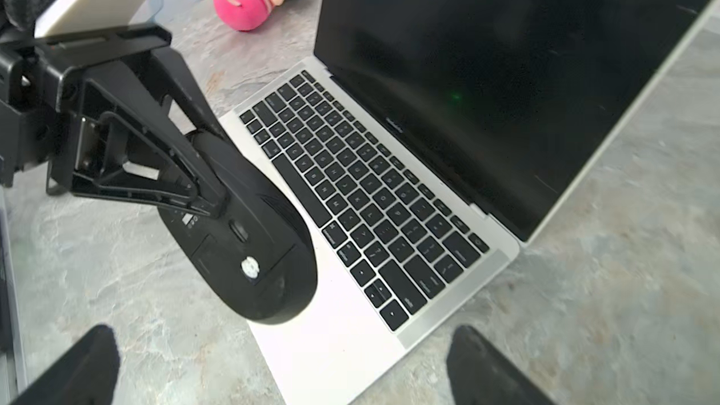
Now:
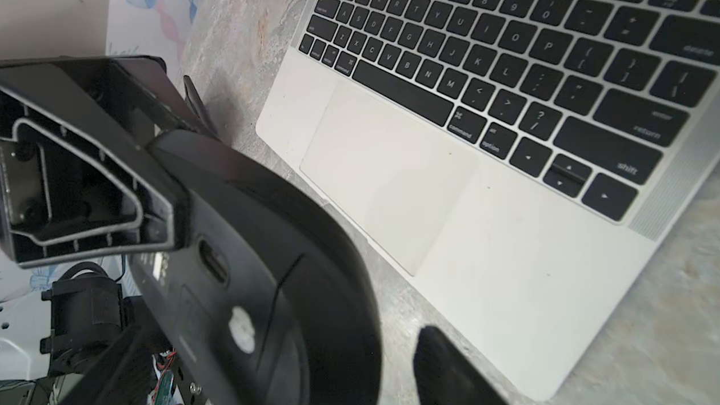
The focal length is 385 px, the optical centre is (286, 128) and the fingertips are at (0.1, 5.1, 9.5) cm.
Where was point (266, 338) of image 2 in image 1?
[266, 274]
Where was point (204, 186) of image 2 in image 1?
[241, 192]
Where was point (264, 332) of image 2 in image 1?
[265, 272]
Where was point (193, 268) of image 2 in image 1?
[221, 229]
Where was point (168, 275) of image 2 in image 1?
[196, 225]
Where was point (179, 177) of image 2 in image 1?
[224, 182]
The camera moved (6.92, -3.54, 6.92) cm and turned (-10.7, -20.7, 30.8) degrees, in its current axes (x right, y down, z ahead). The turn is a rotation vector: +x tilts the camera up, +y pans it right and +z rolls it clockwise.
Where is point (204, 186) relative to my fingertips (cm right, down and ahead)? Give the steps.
Same point in image 1: (241, 192)
Lens distortion: small
Without the rotation = (241, 192) rotated by (10.7, 20.7, -30.8) degrees = (397, 100)
Disparity in x = 397 − 204 = 193 px
Pixels from centre = 397 − 286 = 111 px
Depth = (focal length × move right − pixels from centre × move ahead) ÷ disparity = (385 × 6.92 − 111 × 6.92) ÷ 193 = (2664.2 − 768.12) ÷ 193 = 1896.08 ÷ 193 = 9.8 cm
Right of the camera = (x − centre x) × depth ÷ focal length = (204 − 286) × 9.8 ÷ 385 = -2.1 cm
Down from the camera = (y − centre y) × depth ÷ focal length = (186 − 128) × 9.8 ÷ 385 = 1.5 cm
From the fingertips = (right, down, depth) − fingertips = (-2.1, 1.5, 9.8) − (0.1, 5.1, 9.5) = (-2.2, -3.6, 0.3) cm
Between the fingers? no
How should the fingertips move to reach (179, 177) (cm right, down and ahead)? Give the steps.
Same point in image 1: (224, 182)
Lens distortion: small
Without the rotation = (224, 182) rotated by (10.7, 20.7, -30.8) degrees = (376, 100)
Disparity in x = 376 − 179 = 197 px
Pixels from centre = 376 − 286 = 90 px
Depth = (focal length × move right − pixels from centre × move ahead) ÷ disparity = (385 × 6.92 − 90 × 6.92) ÷ 197 = (2664.2 − 622.8) ÷ 197 = 2041.4 ÷ 197 = 10.4 cm
Right of the camera = (x − centre x) × depth ÷ focal length = (179 − 286) × 10.4 ÷ 385 = -2.9 cm
Down from the camera = (y − centre y) × depth ÷ focal length = (177 − 128) × 10.4 ÷ 385 = 1.3 cm
From the fingertips = (right, down, depth) − fingertips = (-2.9, 1.3, 10.4) − (0.1, 5.1, 9.5) = (-3.0, -3.8, 0.9) cm
Between the fingers? no
